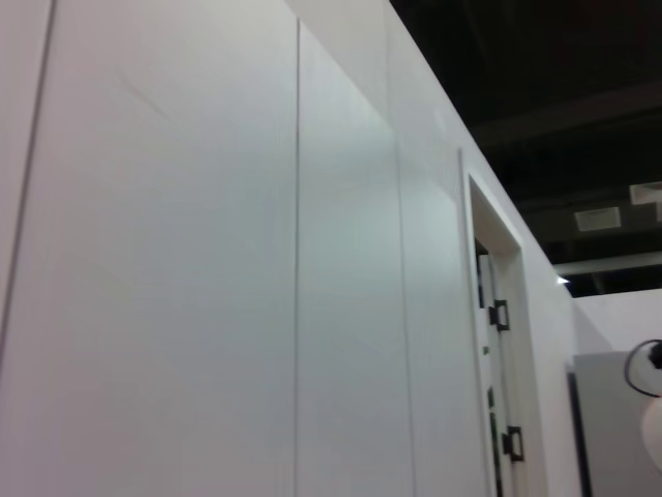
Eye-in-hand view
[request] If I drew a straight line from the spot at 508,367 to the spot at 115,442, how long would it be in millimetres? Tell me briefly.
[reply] roughly 1951 mm
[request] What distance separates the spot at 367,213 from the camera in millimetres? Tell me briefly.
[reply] The spot at 367,213 sits about 1045 mm away.
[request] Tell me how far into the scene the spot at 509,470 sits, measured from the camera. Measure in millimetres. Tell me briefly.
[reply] It's roughly 2171 mm from the lens.
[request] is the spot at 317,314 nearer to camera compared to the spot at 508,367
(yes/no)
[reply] Yes
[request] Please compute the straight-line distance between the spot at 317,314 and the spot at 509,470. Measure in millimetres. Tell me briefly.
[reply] ~1632 mm
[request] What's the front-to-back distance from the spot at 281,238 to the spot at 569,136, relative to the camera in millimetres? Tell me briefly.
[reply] 3973 mm farther.
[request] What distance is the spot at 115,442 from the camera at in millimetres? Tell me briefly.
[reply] Maybe 490 mm.
